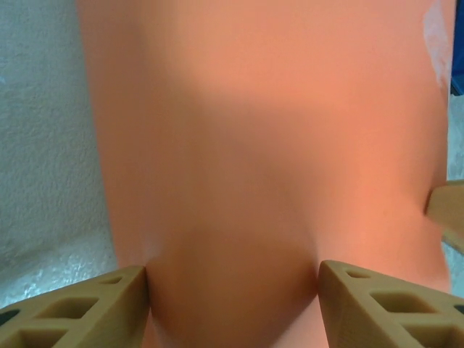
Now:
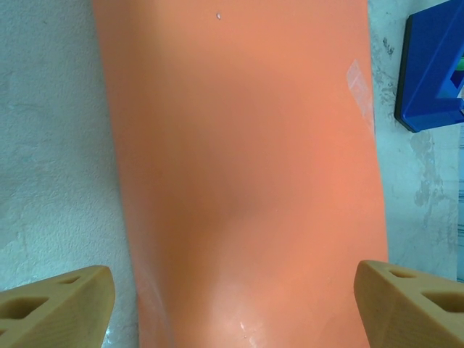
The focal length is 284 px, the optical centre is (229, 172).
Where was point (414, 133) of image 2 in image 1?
[455, 96]
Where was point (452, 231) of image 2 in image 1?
out of view
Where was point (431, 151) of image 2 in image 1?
out of view
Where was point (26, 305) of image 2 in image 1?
on the gripper
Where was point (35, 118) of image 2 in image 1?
[0, 19]
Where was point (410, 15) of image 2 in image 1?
out of view
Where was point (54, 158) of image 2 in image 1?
[33, 82]
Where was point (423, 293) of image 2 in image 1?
on the gripper
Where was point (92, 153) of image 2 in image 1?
[86, 80]
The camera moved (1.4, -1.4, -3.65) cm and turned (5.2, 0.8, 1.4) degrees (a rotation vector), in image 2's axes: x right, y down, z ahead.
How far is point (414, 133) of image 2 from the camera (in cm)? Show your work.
Match in image 1: (455, 96)
Lens distortion: small
Corrected for the turn = (455, 96) rotated by (-5.2, -0.8, -1.4) degrees = (443, 118)
Parallax in x = 443 - 414 = 29 px
Pixels from centre = 443 - 229 = 214 px
Depth = (focal length * move right - pixels from centre * move ahead) / parallax = (284 * 1.4 - 214 * (-3.65)) / 29 = (397.6 - (-781.1)) / 29 = 1178.7 / 29 = 40.6 cm
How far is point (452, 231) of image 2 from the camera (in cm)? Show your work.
Match in image 1: out of view, so can't triangulate
Estimated depth ~ 52.7 cm
